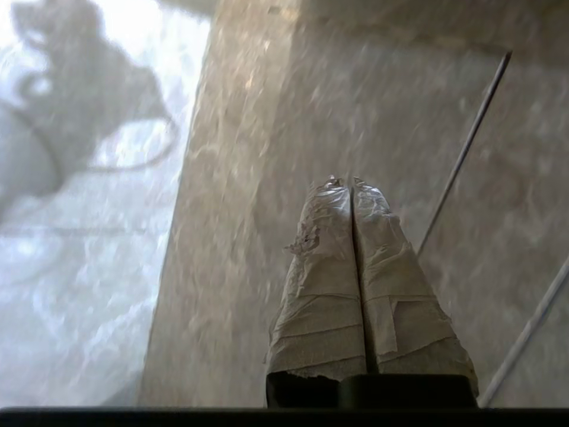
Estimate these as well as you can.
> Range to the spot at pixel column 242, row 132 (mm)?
463 millimetres
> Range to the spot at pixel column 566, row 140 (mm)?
197 millimetres
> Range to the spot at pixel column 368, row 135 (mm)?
305 millimetres
